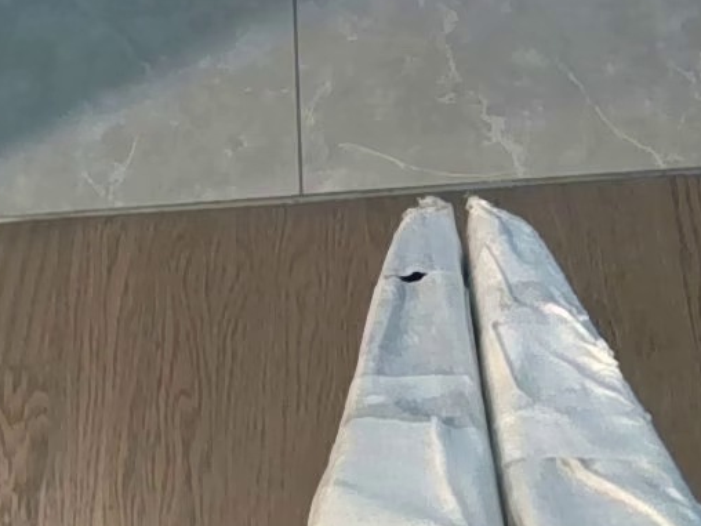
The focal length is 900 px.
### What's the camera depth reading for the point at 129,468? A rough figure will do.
Approximately 700 mm.

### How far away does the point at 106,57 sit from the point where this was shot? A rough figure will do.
I'd estimate 834 mm.

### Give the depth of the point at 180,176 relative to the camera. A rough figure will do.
786 mm or so.

